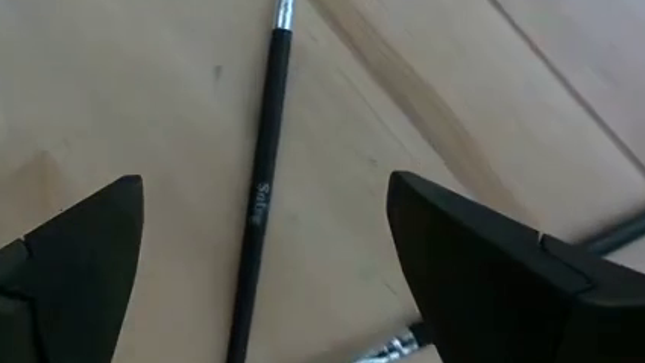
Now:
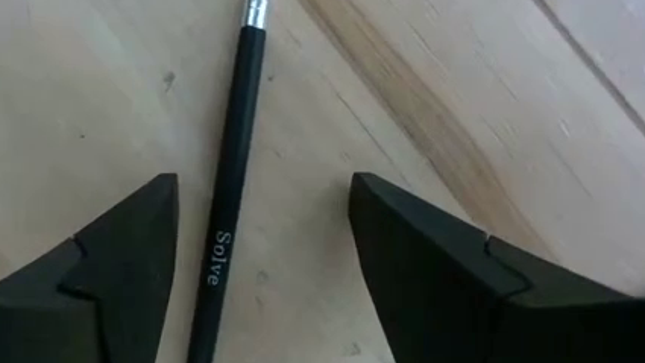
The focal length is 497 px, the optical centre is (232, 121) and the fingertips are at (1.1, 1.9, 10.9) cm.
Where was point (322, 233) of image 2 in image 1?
[341, 186]
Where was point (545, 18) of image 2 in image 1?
[504, 20]
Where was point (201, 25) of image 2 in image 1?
[240, 28]
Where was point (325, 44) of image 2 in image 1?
[336, 41]
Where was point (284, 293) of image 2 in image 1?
[310, 232]
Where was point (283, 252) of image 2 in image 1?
[308, 202]
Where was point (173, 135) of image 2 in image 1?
[223, 114]
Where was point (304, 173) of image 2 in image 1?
[323, 138]
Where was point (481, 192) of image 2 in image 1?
[465, 158]
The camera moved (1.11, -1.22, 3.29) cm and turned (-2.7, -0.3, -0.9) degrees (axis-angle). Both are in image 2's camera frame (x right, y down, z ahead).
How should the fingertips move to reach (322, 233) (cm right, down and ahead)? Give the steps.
In image 1: (341, 186)
Lens distortion: small
With the camera's turn undone = (341, 186) rotated by (2.7, 0.3, 0.9) degrees = (342, 164)
Parallax in y = 164 - 233 = -69 px
Pixels from centre = 164 - 121 = 43 px
Depth = (focal length * move down - pixels from centre * move ahead) / parallax = (497 * (-1.22) - 43 * 3.29) / (-69) = (-606.34 - 141.47) / (-69) = -747.81 / (-69) = 10.8 cm
Right of the camera = (x - centre x) * depth / focal length = (322 - 232) * 10.8 / 497 = 2.0 cm
Down from the camera = (y - centre y) * depth / focal length = (233 - 121) * 10.8 / 497 = 2.4 cm
From the fingertips = (right, down, depth) - fingertips = (2.0, 2.4, 10.8) - (1.1, 1.9, 10.9) = (0.9, 0.5, -0.1) cm
Between the fingers? yes
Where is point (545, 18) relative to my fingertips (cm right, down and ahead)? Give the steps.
In image 1: (504, 20)
Lens distortion: small
With the camera's turn undone = (504, 20) rotated by (2.7, 0.3, 0.9) degrees = (512, -1)
Parallax in x = 512 - 545 = -33 px
Pixels from centre = 512 - 232 = 280 px
Depth = (focal length * move right - pixels from centre * move ahead) / parallax = (497 * 1.11 - 280 * 3.29) / (-33) = (551.67 - 921.2) / (-33) = -369.53 / (-33) = 11.2 cm
Right of the camera = (x - centre x) * depth / focal length = (545 - 232) * 11.2 / 497 = 7.1 cm
Down from the camera = (y - centre y) * depth / focal length = (18 - 121) * 11.2 / 497 = -2.3 cm
From the fingertips = (right, down, depth) - fingertips = (7.1, -2.3, 11.2) - (1.1, 1.9, 10.9) = (6.0, -4.2, 0.3) cm
Between the fingers? no
